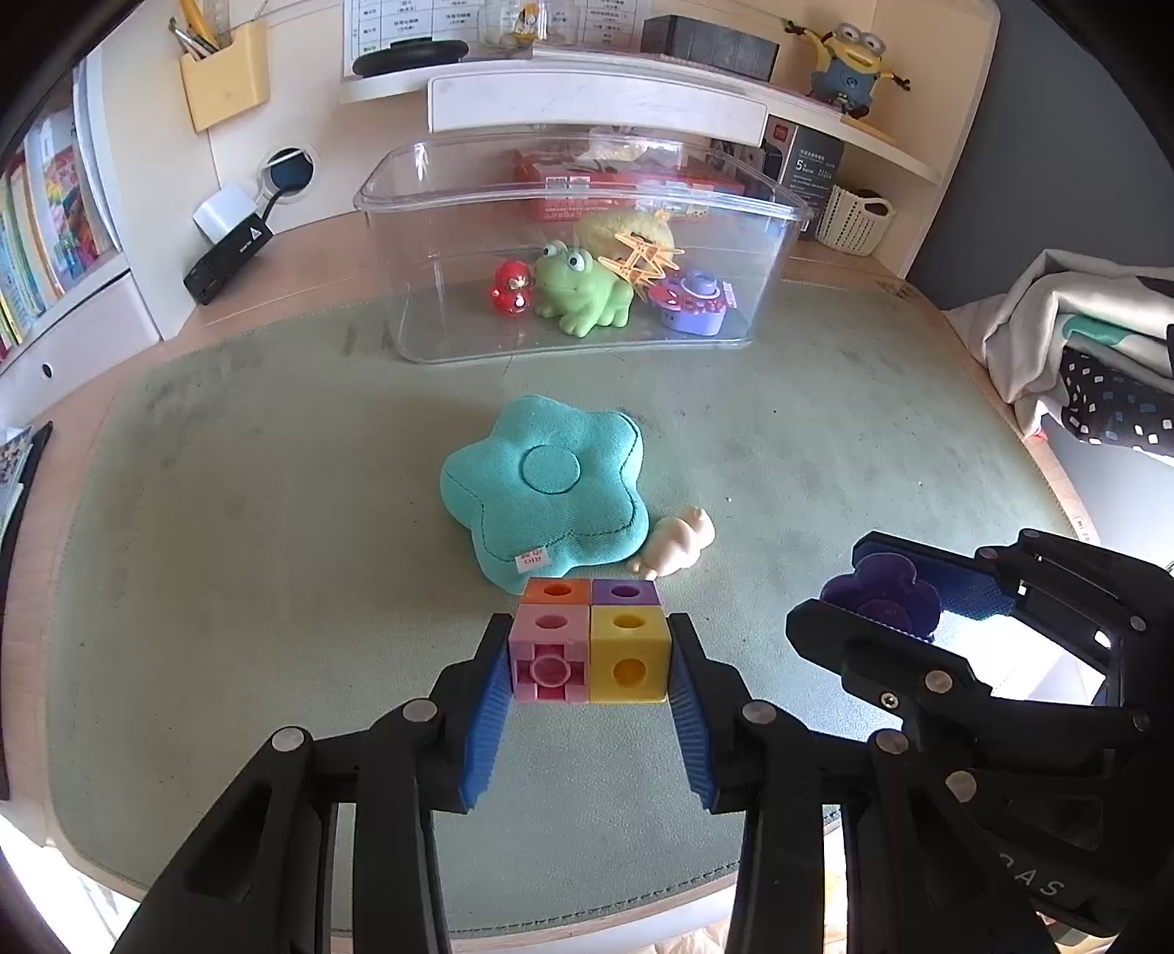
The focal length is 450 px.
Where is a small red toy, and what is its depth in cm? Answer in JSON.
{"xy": [511, 293], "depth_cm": 19.8}
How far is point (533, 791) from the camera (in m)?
0.124
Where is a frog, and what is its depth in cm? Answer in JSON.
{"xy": [577, 289], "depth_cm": 21.0}
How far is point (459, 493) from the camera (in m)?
0.156
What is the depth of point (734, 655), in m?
0.154
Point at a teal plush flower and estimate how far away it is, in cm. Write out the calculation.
Position in the image: (552, 475)
Edge pixels: (454, 516), (641, 456)
Size in the image = √((641 - 454)² + (516 - 456)²) = 196 px
True size ≈ 7.3 cm
Distance = focal length × true size / size in the image = 450 × 7.3 / 196 = 16.8 cm
